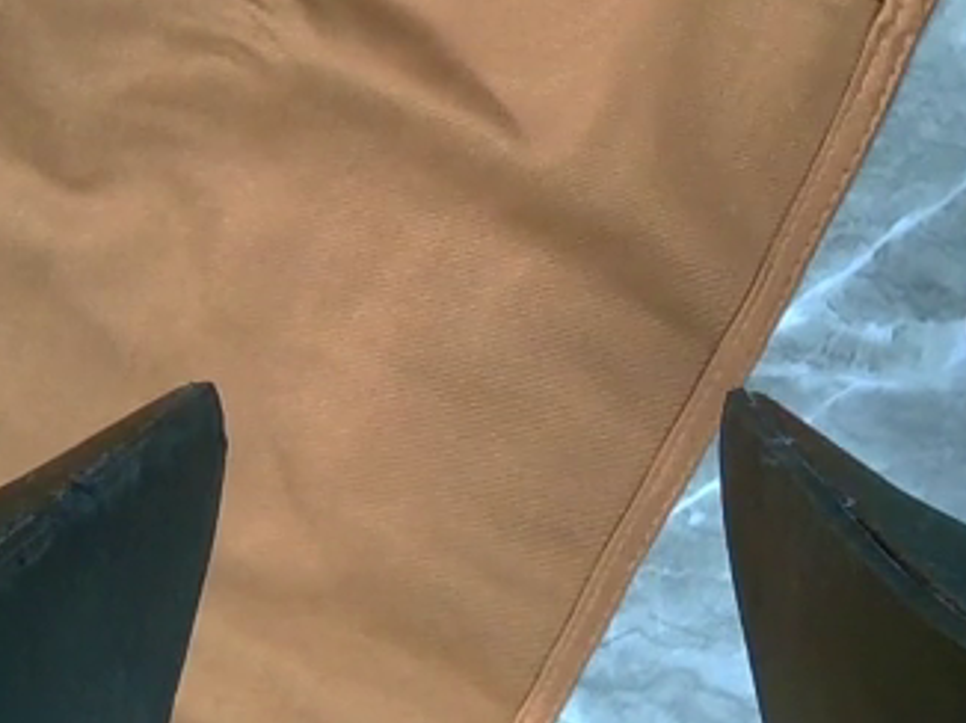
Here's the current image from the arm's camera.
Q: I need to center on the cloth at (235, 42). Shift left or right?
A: Left.
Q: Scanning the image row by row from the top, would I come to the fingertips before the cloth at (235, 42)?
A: No.
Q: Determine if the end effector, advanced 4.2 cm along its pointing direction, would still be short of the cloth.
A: Yes.
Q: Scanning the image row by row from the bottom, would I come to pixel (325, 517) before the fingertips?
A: Yes.
